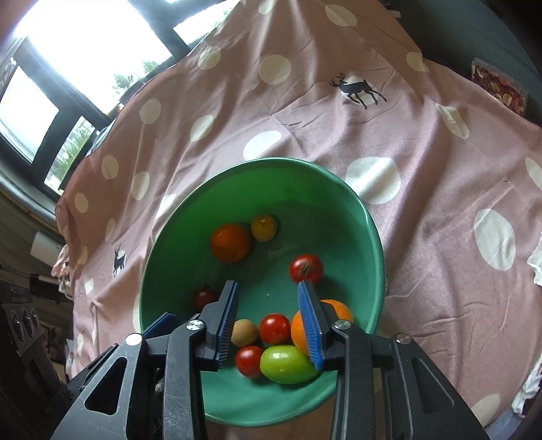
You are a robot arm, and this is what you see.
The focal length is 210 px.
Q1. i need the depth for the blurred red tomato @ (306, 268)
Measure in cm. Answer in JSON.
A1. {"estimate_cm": 17.0}

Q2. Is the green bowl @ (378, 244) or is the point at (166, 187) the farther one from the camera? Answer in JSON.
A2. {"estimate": "point at (166, 187)"}

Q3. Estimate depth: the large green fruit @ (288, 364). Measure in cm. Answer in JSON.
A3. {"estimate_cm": 13.3}

